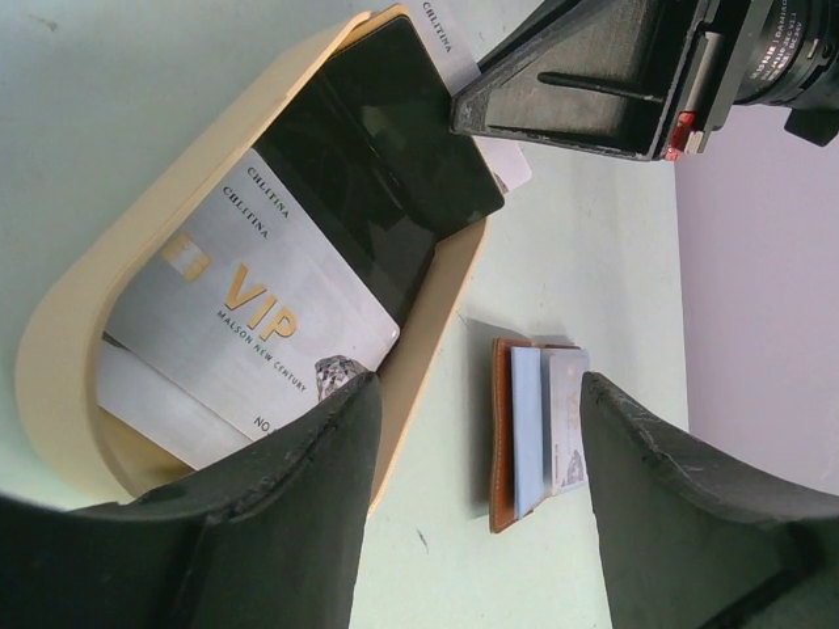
To place a caption next to the white VIP card at column 248, row 313 inside the gap between the white VIP card at column 248, row 313 and the gripper, should it sit to the left or right of the white VIP card at column 248, row 313?
right
Which of the image's two halves, right or left, should you print if you want the white VIP card at column 248, row 313 out of the print?
right
